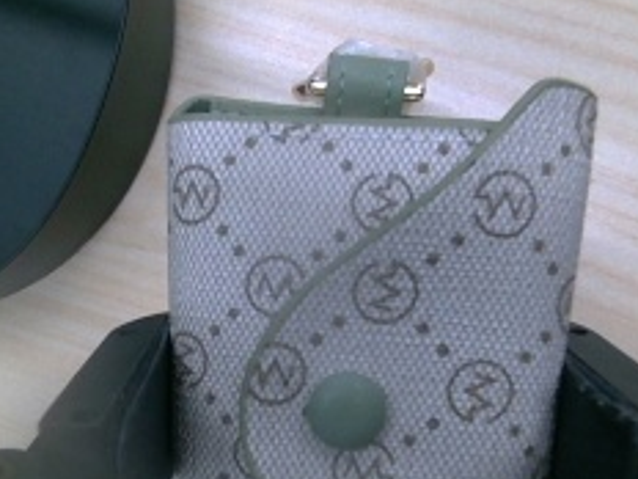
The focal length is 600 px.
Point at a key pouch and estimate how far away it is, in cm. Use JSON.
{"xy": [369, 403], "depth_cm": 7.5}
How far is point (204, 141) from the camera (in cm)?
7.4
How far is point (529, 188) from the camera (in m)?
0.070
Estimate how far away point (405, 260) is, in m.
0.072
